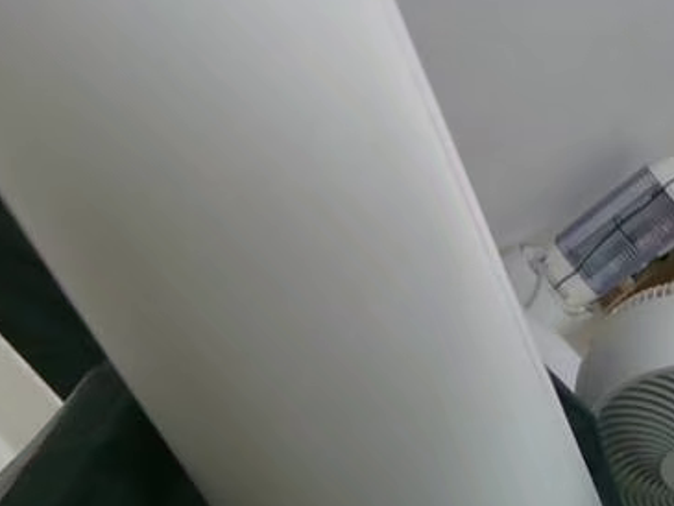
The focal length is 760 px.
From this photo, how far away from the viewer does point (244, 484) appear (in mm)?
66

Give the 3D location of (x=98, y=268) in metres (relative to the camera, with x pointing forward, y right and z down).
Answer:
(0.061, -0.018, 0.001)

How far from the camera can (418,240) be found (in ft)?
0.20

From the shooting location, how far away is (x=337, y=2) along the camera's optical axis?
0.189ft

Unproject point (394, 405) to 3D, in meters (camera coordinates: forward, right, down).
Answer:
(0.061, 0.005, 0.012)

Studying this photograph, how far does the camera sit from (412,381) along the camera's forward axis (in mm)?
61

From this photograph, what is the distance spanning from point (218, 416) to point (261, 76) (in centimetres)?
2.7

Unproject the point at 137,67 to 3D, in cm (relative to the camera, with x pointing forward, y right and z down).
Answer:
(5.9, -1.5, -1.4)

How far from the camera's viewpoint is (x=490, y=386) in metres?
0.06

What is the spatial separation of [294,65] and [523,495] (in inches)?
1.65

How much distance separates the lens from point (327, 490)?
0.06 meters

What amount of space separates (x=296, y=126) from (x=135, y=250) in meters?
0.02

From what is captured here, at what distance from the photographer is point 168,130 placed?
0.06 metres

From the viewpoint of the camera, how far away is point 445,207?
2.42 inches

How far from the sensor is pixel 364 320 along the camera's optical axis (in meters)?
0.06

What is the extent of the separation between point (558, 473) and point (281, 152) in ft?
0.13

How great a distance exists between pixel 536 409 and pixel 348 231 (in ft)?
0.08
